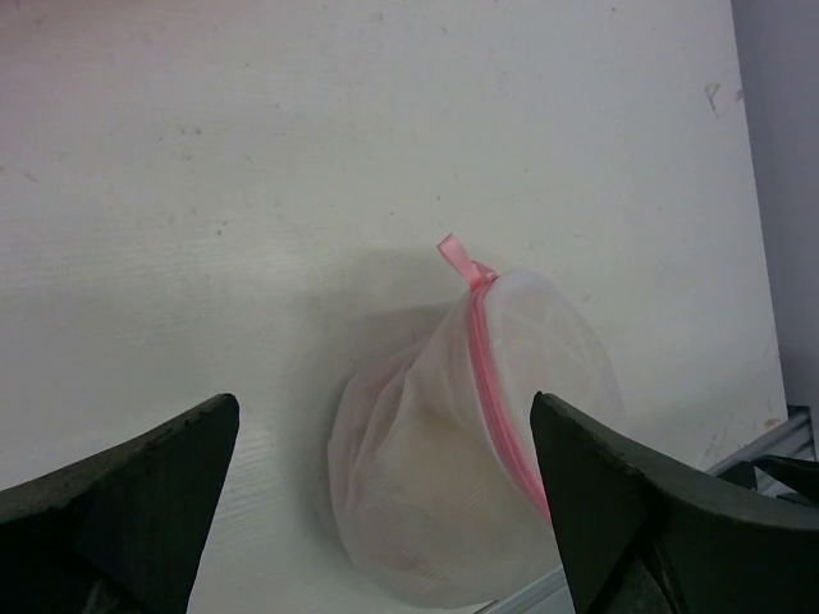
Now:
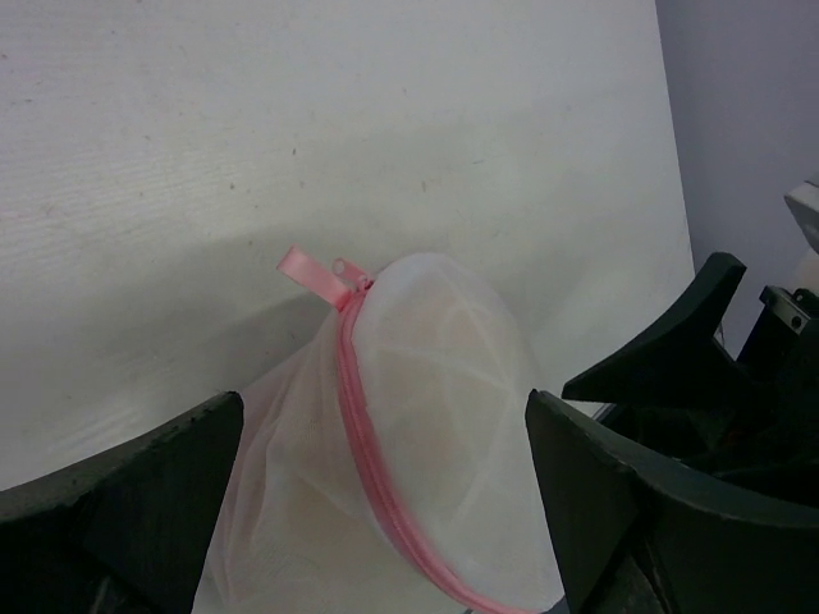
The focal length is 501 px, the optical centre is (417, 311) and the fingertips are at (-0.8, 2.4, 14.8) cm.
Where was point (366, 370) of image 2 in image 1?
[492, 322]
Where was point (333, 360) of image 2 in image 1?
[467, 316]
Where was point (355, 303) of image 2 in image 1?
[484, 287]
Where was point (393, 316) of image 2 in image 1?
[511, 296]
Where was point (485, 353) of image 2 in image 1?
[577, 342]
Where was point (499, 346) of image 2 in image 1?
[588, 342]
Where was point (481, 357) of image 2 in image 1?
[573, 343]
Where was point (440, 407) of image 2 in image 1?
[541, 362]
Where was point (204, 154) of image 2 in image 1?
[377, 187]
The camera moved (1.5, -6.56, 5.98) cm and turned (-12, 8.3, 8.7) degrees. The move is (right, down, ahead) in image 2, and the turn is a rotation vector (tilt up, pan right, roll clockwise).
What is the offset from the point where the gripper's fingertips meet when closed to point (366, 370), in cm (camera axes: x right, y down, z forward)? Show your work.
Same point in image 1: (492, 322)
Lens distortion: small
Without the rotation = (492, 322) rotated by (12, -8.3, -8.7) degrees = (412, 211)
Disparity in y = 211 - 370 = -159 px
Pixels from centre = 211 - 311 = -100 px
Depth = (focal length * move down - pixels from centre * move ahead) / disparity = (501 * (-6.56) - (-100) * 5.98) / (-159) = (-3286.56 - (-598)) / (-159) = -2688.56 / (-159) = 16.9 cm
Right of the camera = (x - centre x) * depth / focal length = (366 - 417) * 16.9 / 501 = -1.7 cm
Down from the camera = (y - centre y) * depth / focal length = (370 - 311) * 16.9 / 501 = 2.0 cm
From the fingertips = (right, down, depth) - fingertips = (-1.7, 2.0, 16.9) - (-0.8, 2.4, 14.8) = (-0.9, -0.4, 2.1) cm
Would the fingertips close on that exact spot? no
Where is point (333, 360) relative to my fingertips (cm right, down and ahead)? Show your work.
Same point in image 1: (467, 316)
Lens distortion: small
Without the rotation = (467, 316) rotated by (12, -8.3, -8.7) degrees = (387, 208)
Disparity in y = 208 - 360 = -152 px
Pixels from centre = 208 - 311 = -103 px
Depth = (focal length * move down - pixels from centre * move ahead) / disparity = (501 * (-6.56) - (-103) * 5.98) / (-152) = (-3286.56 - (-615.94)) / (-152) = -2670.62 / (-152) = 17.6 cm
Right of the camera = (x - centre x) * depth / focal length = (333 - 417) * 17.6 / 501 = -3.0 cm
Down from the camera = (y - centre y) * depth / focal length = (360 - 311) * 17.6 / 501 = 1.7 cm
From the fingertips = (right, down, depth) - fingertips = (-3.0, 1.7, 17.6) - (-0.8, 2.4, 14.8) = (-2.2, -0.7, 2.8) cm
Would the fingertips close on that exact spot? no
